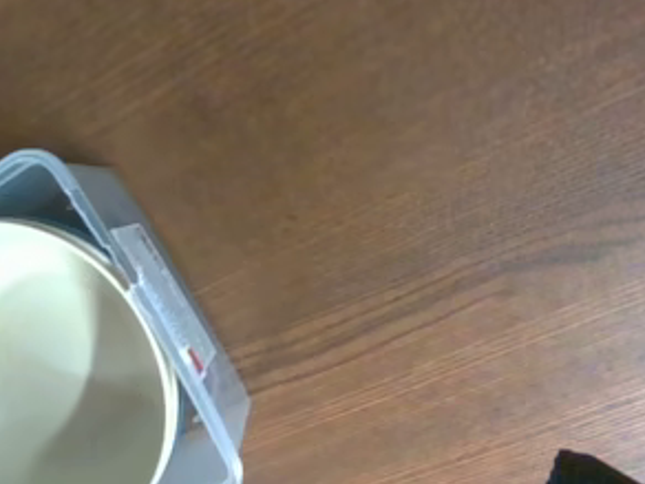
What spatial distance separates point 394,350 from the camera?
0.401 metres

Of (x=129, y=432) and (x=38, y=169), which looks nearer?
(x=38, y=169)

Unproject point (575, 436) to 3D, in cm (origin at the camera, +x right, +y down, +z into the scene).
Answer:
(12.5, 9.9, 40.2)

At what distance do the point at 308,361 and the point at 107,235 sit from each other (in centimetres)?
14.9

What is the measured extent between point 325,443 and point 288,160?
0.158 metres

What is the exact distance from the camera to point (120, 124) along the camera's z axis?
39.4 centimetres

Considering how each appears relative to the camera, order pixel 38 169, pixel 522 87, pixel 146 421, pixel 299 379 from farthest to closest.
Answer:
pixel 299 379 → pixel 522 87 → pixel 146 421 → pixel 38 169

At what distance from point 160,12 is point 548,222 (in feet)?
0.755

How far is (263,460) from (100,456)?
0.315ft

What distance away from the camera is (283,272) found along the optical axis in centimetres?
39.9

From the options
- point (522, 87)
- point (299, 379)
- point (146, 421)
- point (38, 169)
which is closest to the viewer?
point (38, 169)

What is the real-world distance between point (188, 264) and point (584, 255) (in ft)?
0.663

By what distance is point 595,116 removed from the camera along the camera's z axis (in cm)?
38.1

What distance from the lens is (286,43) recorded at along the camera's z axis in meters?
0.384

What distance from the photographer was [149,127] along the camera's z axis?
0.393 metres

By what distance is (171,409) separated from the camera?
0.320 metres

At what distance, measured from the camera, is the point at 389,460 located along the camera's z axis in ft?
1.342

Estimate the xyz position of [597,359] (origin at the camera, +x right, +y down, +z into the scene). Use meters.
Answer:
(0.134, 0.059, 0.396)

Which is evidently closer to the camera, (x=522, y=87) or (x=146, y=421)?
(x=146, y=421)

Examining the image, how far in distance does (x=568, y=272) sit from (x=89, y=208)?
24.0 centimetres

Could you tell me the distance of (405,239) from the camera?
0.393 meters

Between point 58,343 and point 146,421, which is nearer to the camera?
point 146,421

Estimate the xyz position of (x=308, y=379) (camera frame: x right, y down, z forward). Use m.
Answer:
(-0.009, 0.076, 0.406)
